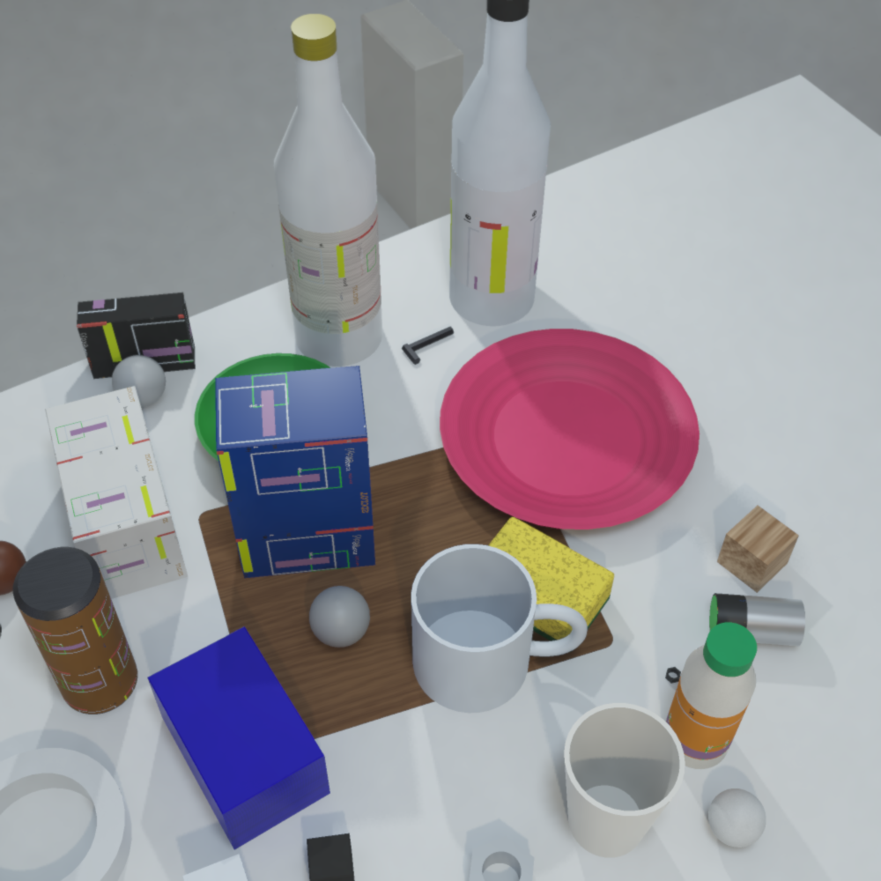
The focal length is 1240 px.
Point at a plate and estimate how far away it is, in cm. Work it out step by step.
Position in the image: (569, 428)
Endpoints: (440, 429), (698, 429)
Size in the image = 698 - 440 = 258 px
Actual size ≈ 20.5 cm
Distance = focal length × actual size / size in the image = 1240 × 20.5 / 258 = 98.5 cm
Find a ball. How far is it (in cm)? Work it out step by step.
Position in the image: (339, 616)
Endpoints: (339, 586), (339, 647)
Size in the image = 647 - 586 = 61 px
Actual size ≈ 4.2 cm
Distance = focal length × actual size / size in the image = 1240 × 4.2 / 61 = 85.4 cm
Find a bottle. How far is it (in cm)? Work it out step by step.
Position in the image: (498, 178)
Endpoints: (451, 161), (546, 163)
Size in the image = √((546 - 451)² + (163 - 161)²) = 95 px
Actual size ≈ 7.4 cm
Distance = focal length × actual size / size in the image = 1240 × 7.4 / 95 = 96.6 cm
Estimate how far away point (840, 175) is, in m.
1.212
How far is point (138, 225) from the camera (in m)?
2.416
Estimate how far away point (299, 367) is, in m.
1.027
